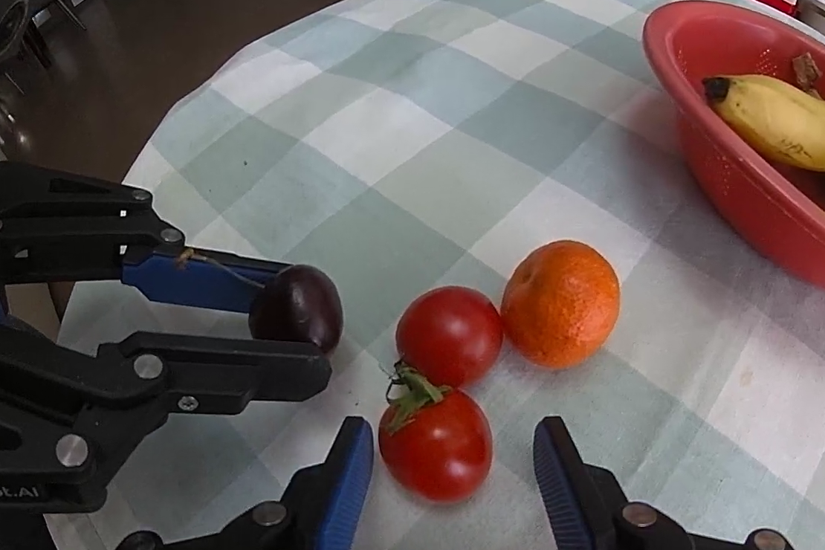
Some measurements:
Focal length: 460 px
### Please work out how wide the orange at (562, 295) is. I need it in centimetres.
Somewhere near 3.7 cm.

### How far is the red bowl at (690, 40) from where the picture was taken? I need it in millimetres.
Close to 176 mm.

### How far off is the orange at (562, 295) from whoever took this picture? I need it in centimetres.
The depth is 12.3 cm.

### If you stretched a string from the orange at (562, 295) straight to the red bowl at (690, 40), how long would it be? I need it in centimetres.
16.9 cm or so.

